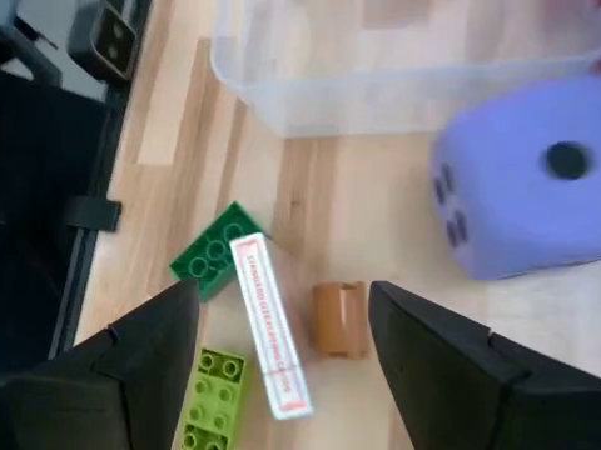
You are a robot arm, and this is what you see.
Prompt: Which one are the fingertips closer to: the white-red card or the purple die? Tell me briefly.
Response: The white-red card — that one's closer.

